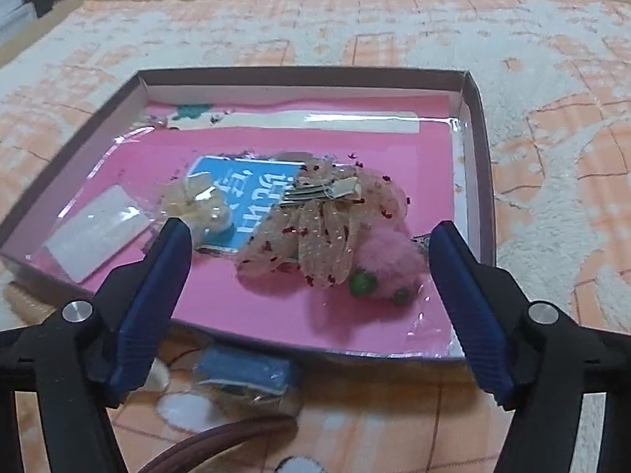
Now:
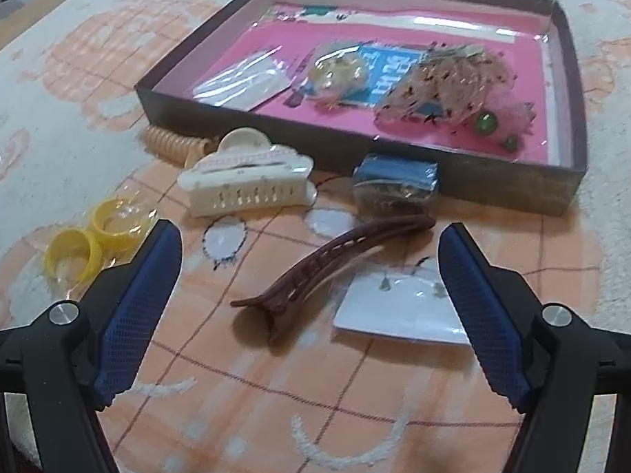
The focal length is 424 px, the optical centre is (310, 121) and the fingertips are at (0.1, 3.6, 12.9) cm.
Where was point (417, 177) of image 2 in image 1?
[264, 379]
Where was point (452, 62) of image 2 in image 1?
[317, 205]
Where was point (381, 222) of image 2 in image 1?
[227, 430]
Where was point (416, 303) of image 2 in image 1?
out of view
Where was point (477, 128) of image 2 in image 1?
[354, 289]
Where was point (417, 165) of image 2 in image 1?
[266, 362]
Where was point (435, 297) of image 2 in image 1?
out of view
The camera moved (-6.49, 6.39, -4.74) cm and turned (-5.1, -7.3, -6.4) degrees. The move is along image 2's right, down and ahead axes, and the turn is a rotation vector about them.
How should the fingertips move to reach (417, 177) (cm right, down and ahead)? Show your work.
Same point in image 1: (264, 379)
Lens distortion: too large to triangulate
Depth: about 21.1 cm
Right of the camera: about 5.5 cm
Down from the camera: about 2.9 cm
From the fingertips = (right, down, depth) - fingertips = (5.5, 2.9, 21.1) - (0.1, 3.6, 12.9) = (5.4, -0.7, 8.2) cm
Between the fingers? no
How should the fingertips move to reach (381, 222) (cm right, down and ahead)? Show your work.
Same point in image 1: (227, 430)
Lens distortion: too large to triangulate
Depth: about 20.4 cm
Right of the camera: about 3.6 cm
Down from the camera: about 5.0 cm
From the fingertips = (right, down, depth) - fingertips = (3.6, 5.0, 20.4) - (0.1, 3.6, 12.9) = (3.5, 1.4, 7.5) cm
Between the fingers? no
